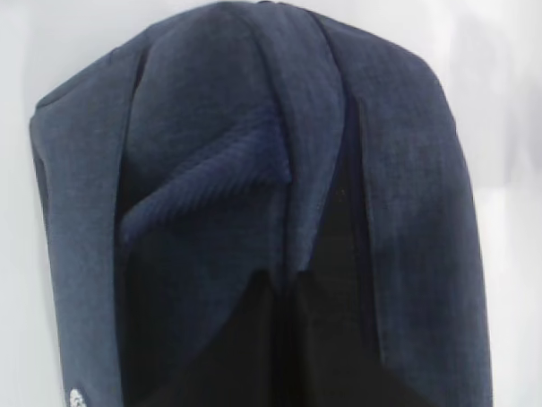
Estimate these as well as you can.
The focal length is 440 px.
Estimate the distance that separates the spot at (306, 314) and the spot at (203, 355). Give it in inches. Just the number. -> 0.9
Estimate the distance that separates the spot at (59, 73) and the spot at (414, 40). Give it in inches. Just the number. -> 12.6
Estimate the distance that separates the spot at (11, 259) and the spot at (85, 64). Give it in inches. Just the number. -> 4.5
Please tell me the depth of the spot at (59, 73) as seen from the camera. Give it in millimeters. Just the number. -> 248
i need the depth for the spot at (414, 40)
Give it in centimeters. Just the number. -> 41.9
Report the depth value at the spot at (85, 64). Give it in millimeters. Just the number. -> 255
